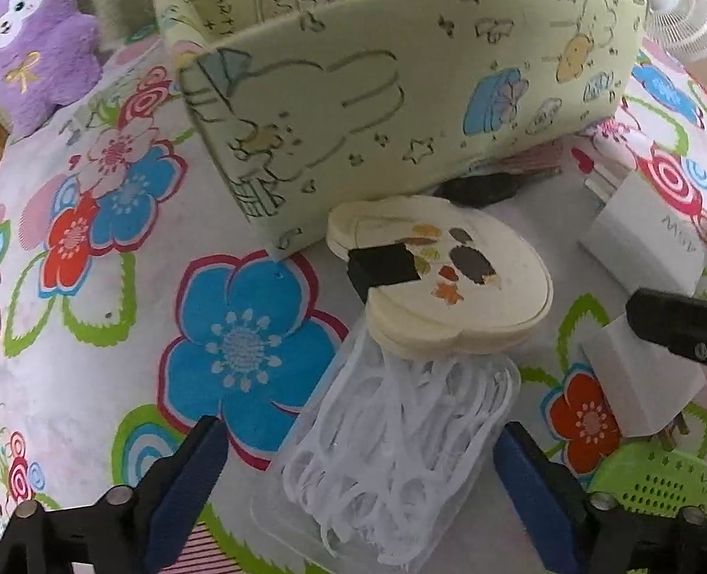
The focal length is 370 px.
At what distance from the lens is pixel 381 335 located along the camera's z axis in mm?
96

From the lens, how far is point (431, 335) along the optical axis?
0.093 m

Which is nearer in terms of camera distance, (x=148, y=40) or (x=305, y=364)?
(x=305, y=364)

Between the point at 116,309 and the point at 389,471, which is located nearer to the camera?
the point at 389,471

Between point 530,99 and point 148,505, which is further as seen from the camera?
point 530,99

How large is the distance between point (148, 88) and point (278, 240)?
218 mm

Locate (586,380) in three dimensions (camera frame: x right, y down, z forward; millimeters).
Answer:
(92, 35, 121)

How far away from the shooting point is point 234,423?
0.128 meters

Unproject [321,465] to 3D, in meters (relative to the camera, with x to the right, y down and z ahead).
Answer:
(-0.010, 0.056, 0.106)

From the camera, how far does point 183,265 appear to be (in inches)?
6.15

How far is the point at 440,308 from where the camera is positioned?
0.099m

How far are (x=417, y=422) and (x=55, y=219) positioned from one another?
254mm

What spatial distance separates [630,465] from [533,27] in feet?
0.522

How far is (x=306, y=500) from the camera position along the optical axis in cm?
10.5

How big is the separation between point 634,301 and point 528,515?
3.11 inches

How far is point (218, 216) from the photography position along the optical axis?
164mm

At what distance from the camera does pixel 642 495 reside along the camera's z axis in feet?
0.301
